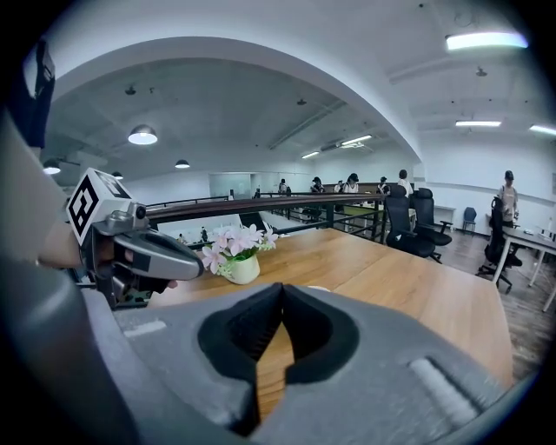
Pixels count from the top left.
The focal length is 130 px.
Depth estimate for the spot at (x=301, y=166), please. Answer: ~6.30 metres
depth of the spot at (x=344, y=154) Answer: ~5.39 metres
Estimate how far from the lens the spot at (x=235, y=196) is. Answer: ~5.76 metres
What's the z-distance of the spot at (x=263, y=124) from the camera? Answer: ~3.83 metres
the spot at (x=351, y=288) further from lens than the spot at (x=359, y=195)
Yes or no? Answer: no
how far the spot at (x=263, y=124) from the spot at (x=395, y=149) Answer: ~4.94 metres
